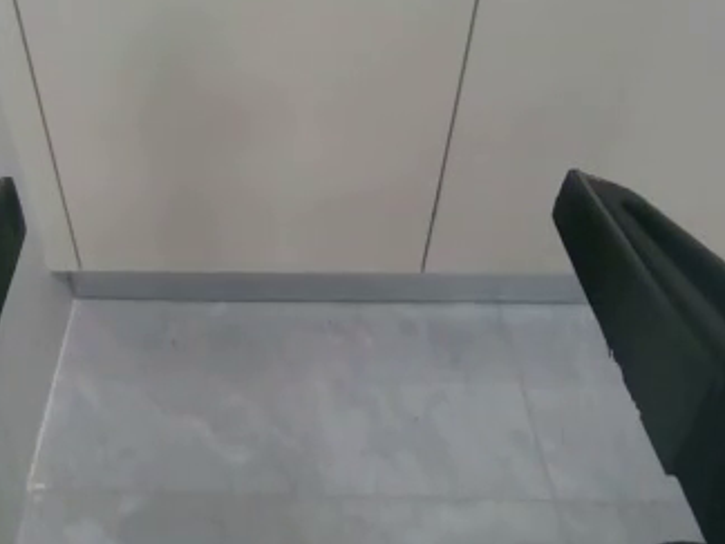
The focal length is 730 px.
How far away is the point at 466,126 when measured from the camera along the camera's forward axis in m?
0.73

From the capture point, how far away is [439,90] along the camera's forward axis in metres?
0.70

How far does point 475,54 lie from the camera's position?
67.4 cm

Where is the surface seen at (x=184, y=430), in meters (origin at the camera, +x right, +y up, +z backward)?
(-0.203, -0.181, -0.810)

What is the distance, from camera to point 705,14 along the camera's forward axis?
2.208 feet

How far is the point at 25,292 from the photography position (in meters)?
0.74

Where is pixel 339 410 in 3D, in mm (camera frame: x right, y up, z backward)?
(-32, -161, -857)

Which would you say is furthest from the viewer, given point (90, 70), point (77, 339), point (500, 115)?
point (77, 339)

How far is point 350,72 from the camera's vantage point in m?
0.67

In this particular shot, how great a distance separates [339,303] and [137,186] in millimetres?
335

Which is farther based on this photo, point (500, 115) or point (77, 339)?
point (77, 339)

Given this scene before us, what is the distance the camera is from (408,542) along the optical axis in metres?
0.76

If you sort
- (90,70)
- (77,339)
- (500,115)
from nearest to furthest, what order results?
1. (90,70)
2. (500,115)
3. (77,339)

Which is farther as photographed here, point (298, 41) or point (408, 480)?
point (408, 480)

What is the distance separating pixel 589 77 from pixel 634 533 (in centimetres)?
46.1

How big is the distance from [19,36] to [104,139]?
12.8 cm

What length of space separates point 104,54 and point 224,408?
1.386 ft

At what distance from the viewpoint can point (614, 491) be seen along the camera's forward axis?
83.4 centimetres

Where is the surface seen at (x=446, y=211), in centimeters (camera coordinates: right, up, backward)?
(8.6, 6.6, -80.9)

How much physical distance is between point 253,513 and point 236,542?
0.04 m

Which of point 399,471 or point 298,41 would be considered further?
point 399,471

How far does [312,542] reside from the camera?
745mm

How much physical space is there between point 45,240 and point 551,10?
56.1cm
